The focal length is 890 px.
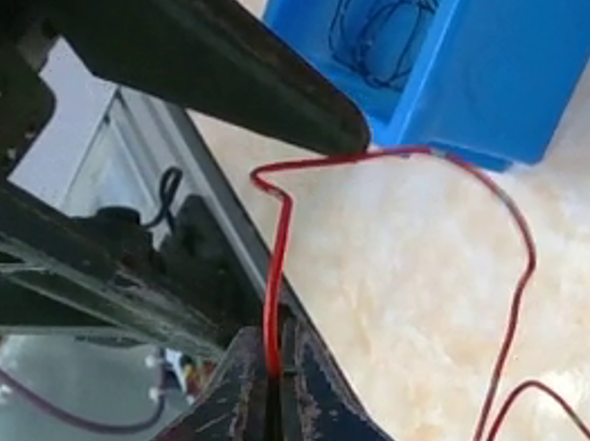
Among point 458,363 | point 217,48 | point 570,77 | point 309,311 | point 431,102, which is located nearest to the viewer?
point 217,48

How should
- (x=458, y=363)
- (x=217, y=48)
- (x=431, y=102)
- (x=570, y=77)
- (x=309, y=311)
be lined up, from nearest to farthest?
(x=217, y=48), (x=431, y=102), (x=570, y=77), (x=458, y=363), (x=309, y=311)

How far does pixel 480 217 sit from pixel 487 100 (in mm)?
94

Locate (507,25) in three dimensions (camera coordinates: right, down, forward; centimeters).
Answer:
(9.9, -9.1, 41.1)

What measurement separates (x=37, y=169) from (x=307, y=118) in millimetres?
799

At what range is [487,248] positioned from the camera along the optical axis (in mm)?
491

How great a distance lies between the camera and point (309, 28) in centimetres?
60.1

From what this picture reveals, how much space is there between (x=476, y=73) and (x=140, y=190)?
0.47 metres

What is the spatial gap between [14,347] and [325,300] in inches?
20.95

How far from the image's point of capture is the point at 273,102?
0.546 ft

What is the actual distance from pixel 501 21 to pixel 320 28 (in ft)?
0.70

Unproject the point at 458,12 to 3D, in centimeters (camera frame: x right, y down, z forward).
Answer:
(7.1, -9.0, 38.3)

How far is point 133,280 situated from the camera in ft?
0.49

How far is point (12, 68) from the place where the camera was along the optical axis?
0.19 meters

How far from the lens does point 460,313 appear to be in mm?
500

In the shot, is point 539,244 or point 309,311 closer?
point 539,244

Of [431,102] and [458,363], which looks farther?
[458,363]

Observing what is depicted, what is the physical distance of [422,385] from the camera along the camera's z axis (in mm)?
514

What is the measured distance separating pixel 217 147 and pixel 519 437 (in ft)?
1.23

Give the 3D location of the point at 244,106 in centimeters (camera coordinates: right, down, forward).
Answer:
(-1.0, -2.2, 17.5)

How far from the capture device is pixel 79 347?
0.87 metres

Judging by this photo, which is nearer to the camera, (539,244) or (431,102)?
(431,102)

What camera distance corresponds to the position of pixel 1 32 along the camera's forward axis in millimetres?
186
